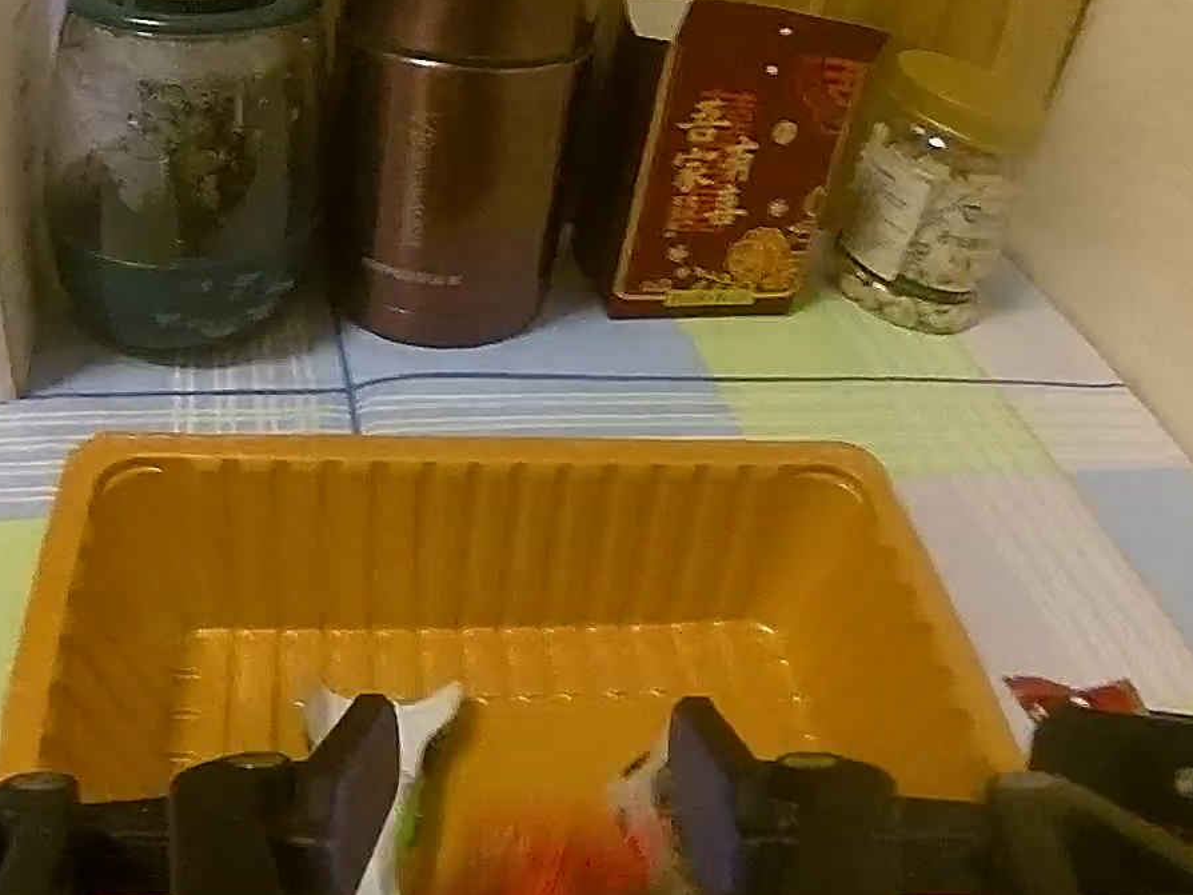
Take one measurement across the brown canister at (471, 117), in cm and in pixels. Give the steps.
True span ≈ 10.2 cm
Opposite edges: (339, 107), (575, 125)
Span in pixels = √((575 − 339)² + (125 − 107)²) = 237 px
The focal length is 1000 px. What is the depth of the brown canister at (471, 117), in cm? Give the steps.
Depth = focal length × true span ÷ span in pixels = 1000 × 10.2 ÷ 237 = 43.0 cm
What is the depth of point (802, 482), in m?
0.34
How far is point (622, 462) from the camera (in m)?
0.32
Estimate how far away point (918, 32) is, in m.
0.52
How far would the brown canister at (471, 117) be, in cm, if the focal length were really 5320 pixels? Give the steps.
Depth = focal length × true span ÷ span in pixels = 5320 × 10.2 ÷ 237 = 229.0 cm
